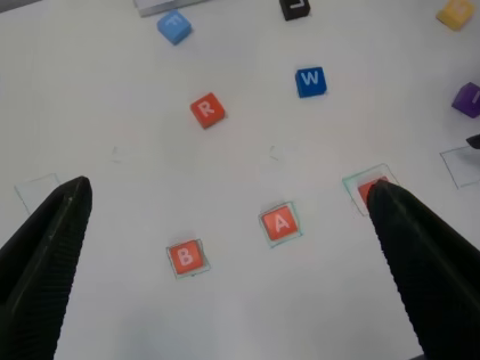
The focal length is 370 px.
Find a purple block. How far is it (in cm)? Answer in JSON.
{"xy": [472, 98], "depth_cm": 42.7}
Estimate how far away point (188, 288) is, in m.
0.406
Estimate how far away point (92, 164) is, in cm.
43.0
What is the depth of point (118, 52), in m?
0.454
